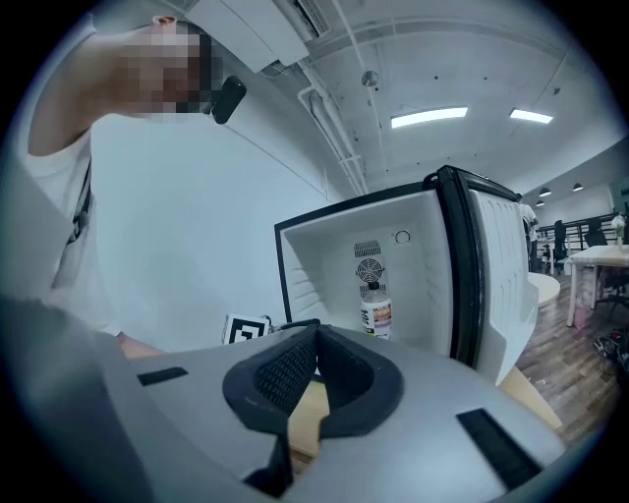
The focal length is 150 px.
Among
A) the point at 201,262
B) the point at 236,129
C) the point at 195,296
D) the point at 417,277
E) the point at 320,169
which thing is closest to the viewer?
the point at 417,277

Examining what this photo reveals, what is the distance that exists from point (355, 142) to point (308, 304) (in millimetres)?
3862

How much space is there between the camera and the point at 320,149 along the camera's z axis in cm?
257.2

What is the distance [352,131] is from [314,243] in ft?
11.139

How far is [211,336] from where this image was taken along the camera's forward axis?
0.599 metres

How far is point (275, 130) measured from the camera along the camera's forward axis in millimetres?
1346

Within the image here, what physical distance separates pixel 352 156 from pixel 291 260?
8.416 feet

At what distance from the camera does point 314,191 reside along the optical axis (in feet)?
6.678

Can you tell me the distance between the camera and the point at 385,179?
439.1 centimetres

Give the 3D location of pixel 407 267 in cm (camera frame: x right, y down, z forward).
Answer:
(29.2, 5.2, 42.8)

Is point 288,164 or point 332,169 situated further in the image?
point 332,169

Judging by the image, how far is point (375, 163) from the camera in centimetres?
382.0

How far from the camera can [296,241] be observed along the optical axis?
0.441 metres

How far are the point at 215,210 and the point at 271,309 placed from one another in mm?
753

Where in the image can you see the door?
[501, 275]

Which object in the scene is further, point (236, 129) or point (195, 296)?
point (236, 129)

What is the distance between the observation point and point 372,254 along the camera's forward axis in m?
0.484

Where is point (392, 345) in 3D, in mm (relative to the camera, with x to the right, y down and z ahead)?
(46, 56, 74)
